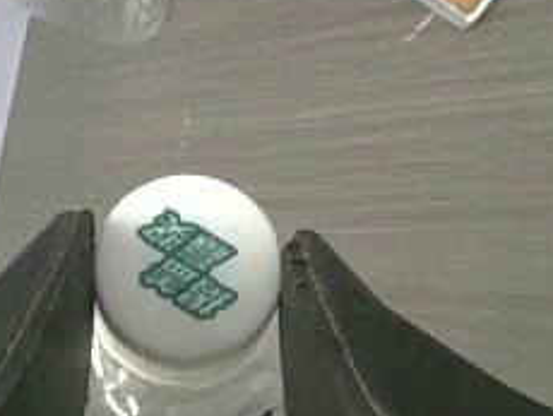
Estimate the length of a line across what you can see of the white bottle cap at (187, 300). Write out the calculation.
Real span ≈ 3.1 cm
Opposite edges: (187, 176), (187, 383)
Apparent span = 383 - 176 = 207 px
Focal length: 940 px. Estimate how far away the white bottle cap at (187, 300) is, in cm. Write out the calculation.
Distance = focal length × real span / apparent span = 940 × 3.1 / 207 = 14.1 cm
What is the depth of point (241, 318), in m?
0.140
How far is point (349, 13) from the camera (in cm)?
54.1
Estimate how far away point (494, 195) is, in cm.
44.2
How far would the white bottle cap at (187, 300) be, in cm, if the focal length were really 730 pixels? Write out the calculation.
Distance = focal length × real span / apparent span = 730 × 3.1 / 207 = 10.9 cm
